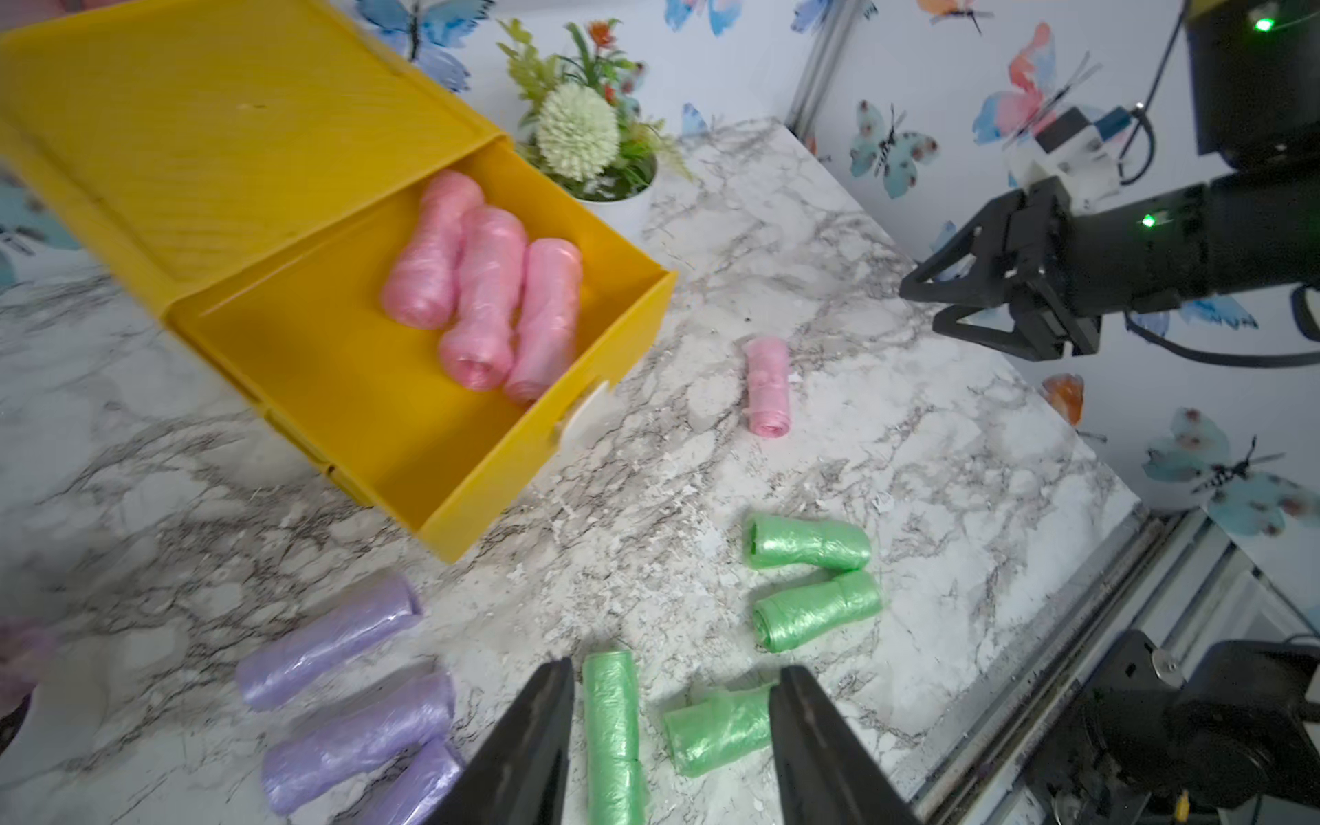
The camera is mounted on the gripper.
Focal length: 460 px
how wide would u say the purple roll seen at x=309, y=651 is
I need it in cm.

3.2 centimetres

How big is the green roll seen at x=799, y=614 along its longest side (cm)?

11.1 centimetres

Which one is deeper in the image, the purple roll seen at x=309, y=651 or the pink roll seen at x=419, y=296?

the purple roll

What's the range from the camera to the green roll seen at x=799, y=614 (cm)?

36.7 centimetres

